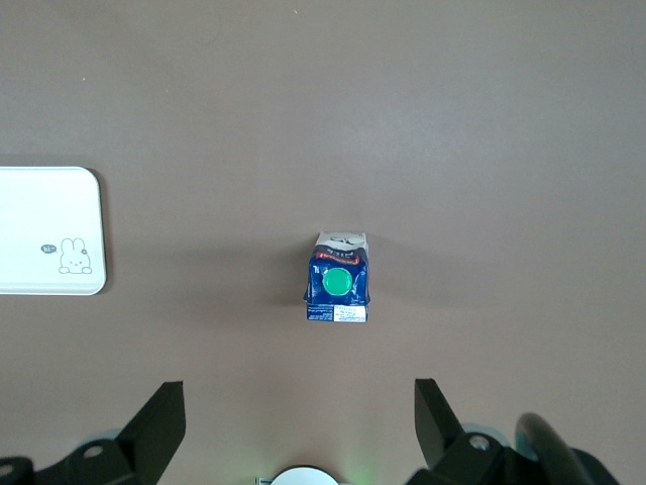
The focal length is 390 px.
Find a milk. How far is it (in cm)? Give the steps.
Pixel: (338, 288)
Edges: (308, 277), (367, 277)
Size in pixels = 367 − 308 = 59 px
True size ≈ 7.1 cm
Depth = focal length × true size / size in pixels = 390 × 7.1 / 59 = 46.9 cm
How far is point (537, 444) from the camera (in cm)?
16.5
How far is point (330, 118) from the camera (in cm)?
62.7
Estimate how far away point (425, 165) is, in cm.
63.1
